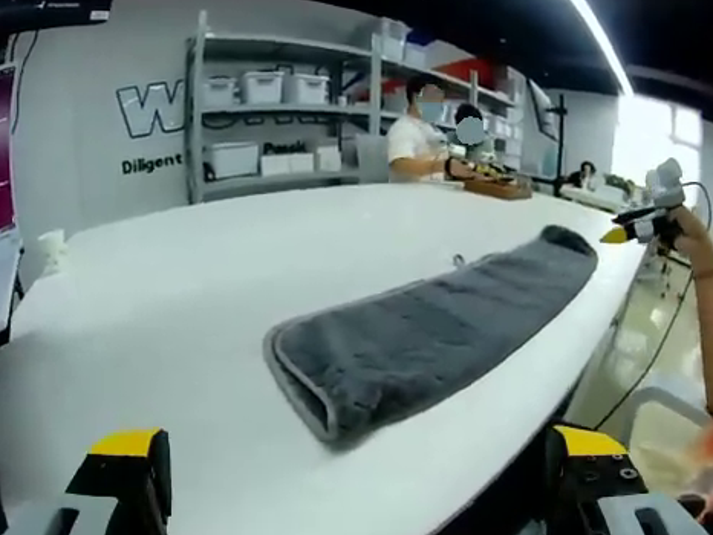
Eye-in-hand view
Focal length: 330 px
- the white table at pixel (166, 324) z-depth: 0.33 m
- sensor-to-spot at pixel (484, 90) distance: 3.46 m
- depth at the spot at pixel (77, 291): 0.41 m
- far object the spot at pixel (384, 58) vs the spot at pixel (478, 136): The spot at pixel (384, 58)
